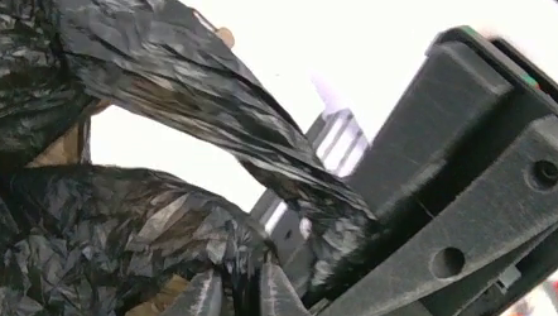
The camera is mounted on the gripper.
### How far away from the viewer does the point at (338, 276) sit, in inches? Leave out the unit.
6.3

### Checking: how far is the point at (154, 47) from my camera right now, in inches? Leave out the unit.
5.8

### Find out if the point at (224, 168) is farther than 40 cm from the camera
yep

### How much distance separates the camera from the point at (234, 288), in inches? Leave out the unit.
5.7

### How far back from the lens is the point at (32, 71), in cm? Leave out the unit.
16.0

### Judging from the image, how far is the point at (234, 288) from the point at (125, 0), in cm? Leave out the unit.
8.4

